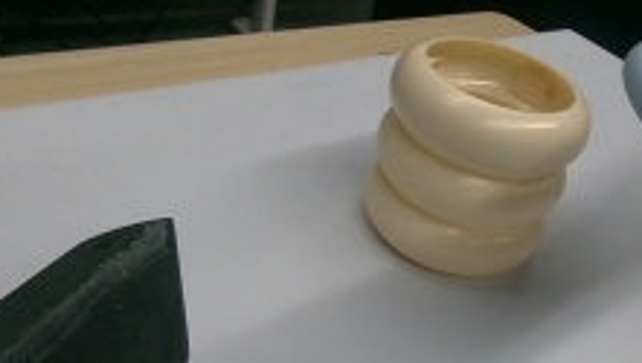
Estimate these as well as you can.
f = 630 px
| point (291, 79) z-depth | 47.0 centimeters |
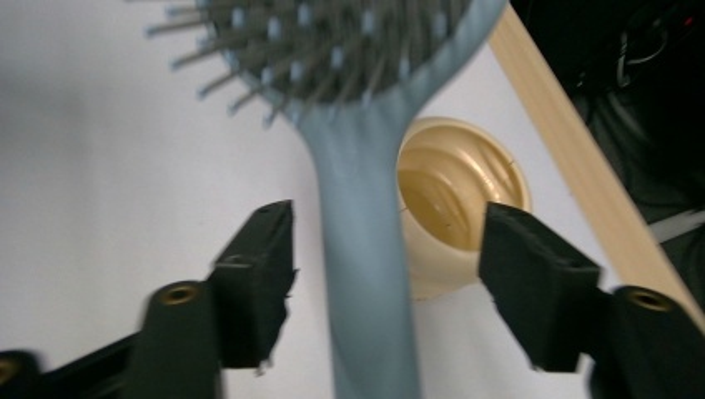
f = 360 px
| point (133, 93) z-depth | 28.5 centimeters |
